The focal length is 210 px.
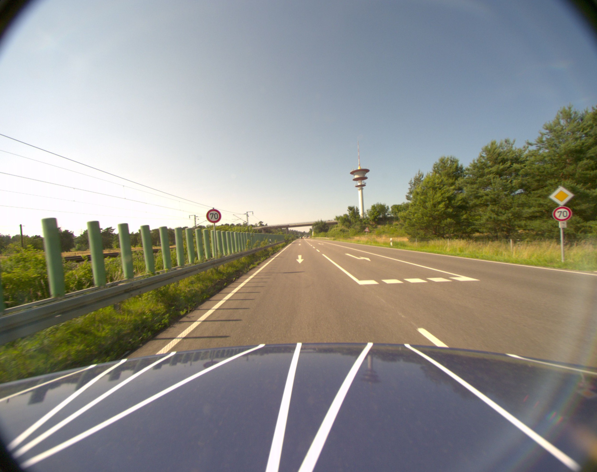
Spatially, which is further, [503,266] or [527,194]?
[527,194]

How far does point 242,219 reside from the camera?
172 ft

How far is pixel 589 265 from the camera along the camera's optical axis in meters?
8.94

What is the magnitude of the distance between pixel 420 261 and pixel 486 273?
3721mm

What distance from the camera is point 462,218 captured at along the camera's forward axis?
22.6 m

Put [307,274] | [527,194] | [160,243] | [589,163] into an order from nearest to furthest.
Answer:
[160,243]
[307,274]
[589,163]
[527,194]

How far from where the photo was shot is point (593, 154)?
16093 millimetres

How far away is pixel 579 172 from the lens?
1619cm

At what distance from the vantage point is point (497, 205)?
2060 cm

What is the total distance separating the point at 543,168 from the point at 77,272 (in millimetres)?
30900

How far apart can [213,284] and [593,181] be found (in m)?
29.1

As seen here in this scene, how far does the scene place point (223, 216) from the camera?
8883 mm

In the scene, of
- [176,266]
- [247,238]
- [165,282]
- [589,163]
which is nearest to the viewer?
[165,282]

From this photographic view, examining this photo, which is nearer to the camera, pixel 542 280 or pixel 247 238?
pixel 542 280

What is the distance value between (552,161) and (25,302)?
32.1 meters

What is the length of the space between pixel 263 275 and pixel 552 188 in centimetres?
2529

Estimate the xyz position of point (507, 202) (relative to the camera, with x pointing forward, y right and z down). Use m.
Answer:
(19.95, 19.80, -3.43)

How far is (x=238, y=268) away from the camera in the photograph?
10558 mm

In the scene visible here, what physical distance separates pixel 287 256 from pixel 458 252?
13.0 metres

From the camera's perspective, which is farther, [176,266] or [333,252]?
[333,252]

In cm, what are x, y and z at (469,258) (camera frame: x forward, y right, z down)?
(1211, 979, 116)

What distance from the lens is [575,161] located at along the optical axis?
56.6 feet

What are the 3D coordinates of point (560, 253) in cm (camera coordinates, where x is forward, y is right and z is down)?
(991, 1232, 73)
